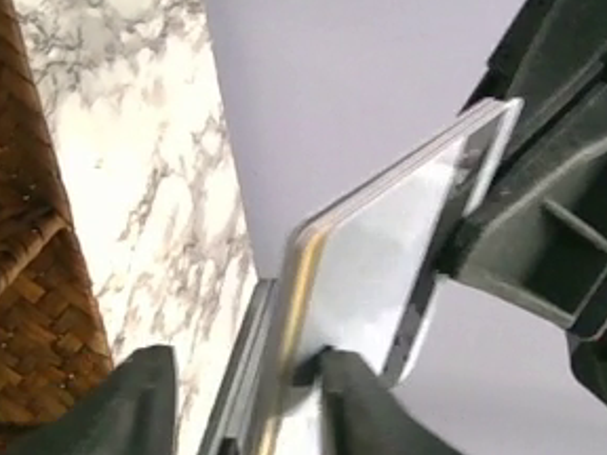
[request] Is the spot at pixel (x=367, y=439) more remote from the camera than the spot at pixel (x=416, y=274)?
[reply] No
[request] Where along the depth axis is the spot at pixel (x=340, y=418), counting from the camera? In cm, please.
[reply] 11.2cm, roughly.
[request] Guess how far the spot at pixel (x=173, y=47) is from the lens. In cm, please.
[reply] The camera is 60.4cm from the spot at pixel (x=173, y=47).
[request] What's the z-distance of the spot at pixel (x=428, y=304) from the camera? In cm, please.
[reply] That's 17.5cm.
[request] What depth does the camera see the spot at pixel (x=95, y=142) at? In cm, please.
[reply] Estimated at 47.0cm.
